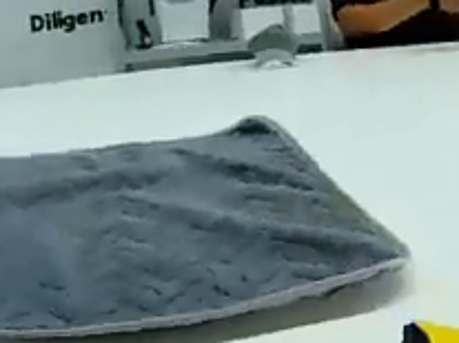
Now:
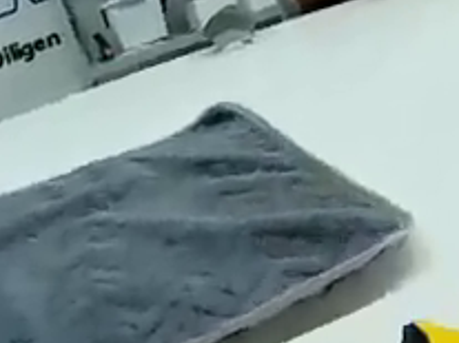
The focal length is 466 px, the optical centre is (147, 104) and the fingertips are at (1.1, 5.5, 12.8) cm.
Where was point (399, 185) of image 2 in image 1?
[407, 222]
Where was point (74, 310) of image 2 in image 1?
[102, 269]
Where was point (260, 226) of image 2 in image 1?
[279, 233]
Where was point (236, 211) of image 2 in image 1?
[257, 213]
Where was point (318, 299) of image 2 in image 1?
[321, 300]
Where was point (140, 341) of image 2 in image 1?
[162, 305]
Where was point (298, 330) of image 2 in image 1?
[301, 322]
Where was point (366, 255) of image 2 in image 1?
[367, 272]
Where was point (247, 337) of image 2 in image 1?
[257, 318]
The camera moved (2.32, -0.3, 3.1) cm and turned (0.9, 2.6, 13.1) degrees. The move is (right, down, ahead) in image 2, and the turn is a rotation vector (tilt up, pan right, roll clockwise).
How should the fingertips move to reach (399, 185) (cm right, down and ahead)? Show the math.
Same point in image 1: (407, 222)
Lens distortion: too large to triangulate
Estimated depth ≈ 22.7 cm
Right of the camera ≈ 13.9 cm
Down from the camera ≈ 4.4 cm
From the fingertips = (right, down, depth) - fingertips = (13.9, 4.4, 22.7) - (1.1, 5.5, 12.8) = (12.8, -1.1, 9.9) cm
Between the fingers? no
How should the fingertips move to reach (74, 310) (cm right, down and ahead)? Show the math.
Same point in image 1: (102, 269)
Lens distortion: too large to triangulate
Estimated depth ≈ 22.1 cm
Right of the camera ≈ -3.8 cm
Down from the camera ≈ 10.6 cm
From the fingertips = (right, down, depth) - fingertips = (-3.8, 10.6, 22.1) - (1.1, 5.5, 12.8) = (-4.9, 5.1, 9.3) cm
Between the fingers? no
